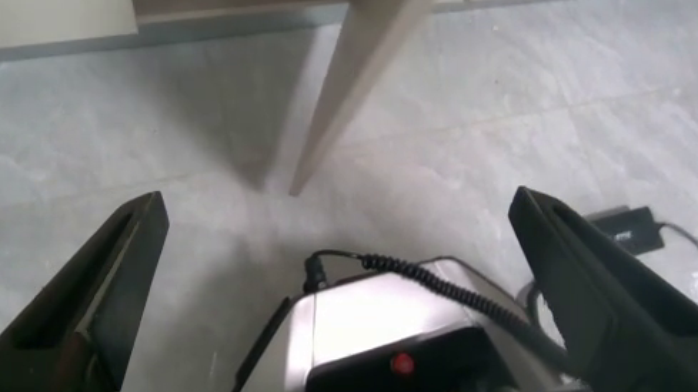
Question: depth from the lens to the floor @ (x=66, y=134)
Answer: 0.806 m

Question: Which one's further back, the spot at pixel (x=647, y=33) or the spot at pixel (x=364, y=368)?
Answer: The spot at pixel (x=647, y=33)

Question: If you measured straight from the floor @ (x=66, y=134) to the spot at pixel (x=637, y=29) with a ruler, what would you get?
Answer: 1.454 m

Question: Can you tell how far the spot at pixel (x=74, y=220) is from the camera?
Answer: 0.775 m

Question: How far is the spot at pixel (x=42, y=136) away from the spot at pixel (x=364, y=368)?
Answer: 0.687 m

